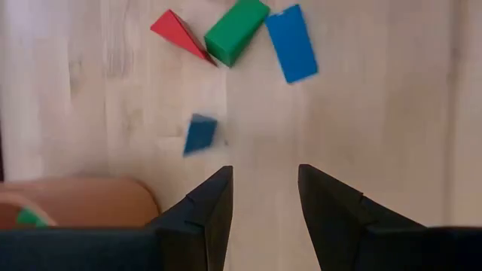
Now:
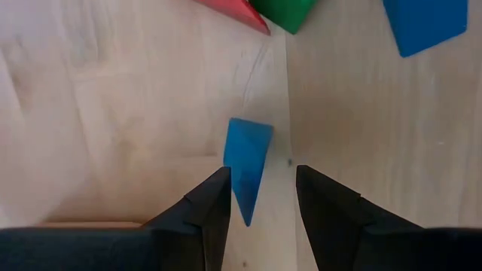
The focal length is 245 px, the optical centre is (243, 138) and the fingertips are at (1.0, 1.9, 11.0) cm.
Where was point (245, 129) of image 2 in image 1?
[199, 119]
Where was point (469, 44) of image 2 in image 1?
[323, 79]
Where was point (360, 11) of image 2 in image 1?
[266, 58]
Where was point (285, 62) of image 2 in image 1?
[225, 84]
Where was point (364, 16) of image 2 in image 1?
[267, 61]
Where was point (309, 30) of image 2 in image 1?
[239, 66]
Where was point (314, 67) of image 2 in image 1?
[241, 87]
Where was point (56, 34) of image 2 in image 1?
[101, 59]
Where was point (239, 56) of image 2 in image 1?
[201, 79]
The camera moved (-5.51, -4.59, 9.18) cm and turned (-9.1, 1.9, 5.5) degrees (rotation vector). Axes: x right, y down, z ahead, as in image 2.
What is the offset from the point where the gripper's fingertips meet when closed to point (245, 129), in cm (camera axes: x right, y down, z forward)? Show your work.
Same point in image 1: (199, 119)
Lens distortion: small
With the camera's turn undone = (199, 119) rotated by (9.1, -1.9, -5.5) degrees = (186, 84)
Shift in x = 186 − 245 = -59 px
Pixels from centre = 186 − 243 = -57 px
Depth = (focal length × move right − pixels from centre × move ahead) ÷ shift = (245 × (-5.51) − (-57) × 9.18) ÷ (-59) = (-1349.95 − (-523.26)) ÷ (-59) = -826.69 ÷ (-59) = 14.0 cm
Right of the camera = (x − centre x) × depth ÷ focal length = (245 − 243) × 14.0 ÷ 245 = 0.1 cm
Down from the camera = (y − centre y) × depth ÷ focal length = (129 − 138) × 14.0 ÷ 245 = -0.5 cm
Offset = (right, down, depth) − fingertips = (0.1, -0.5, 14.0) − (1.0, 1.9, 11.0) = (-0.9, -2.4, 3.0) cm
Would closing now pinch that exact spot? no
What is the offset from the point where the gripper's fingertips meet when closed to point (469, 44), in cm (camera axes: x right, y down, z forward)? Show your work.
Same point in image 1: (323, 79)
Lens distortion: small
With the camera's turn undone = (323, 79) rotated by (9.1, -1.9, -5.5) degrees = (310, 29)
Shift in x = 310 − 469 = -159 px
Pixels from centre = 310 − 243 = 67 px
Depth = (focal length × move right − pixels from centre × move ahead) ÷ shift = (245 × (-5.51) − 67 × 9.18) ÷ (-159) = (-1349.95 − 615.06) ÷ (-159) = -1965.01 ÷ (-159) = 12.4 cm
Right of the camera ≈ 11.6 cm
Down from the camera ≈ -4.7 cm
Offset = (right, down, depth) − fingertips = (11.6, -4.7, 12.4) − (1.0, 1.9, 11.0) = (10.6, -6.6, 1.4) cm
Would closing now pinch that exact spot? no
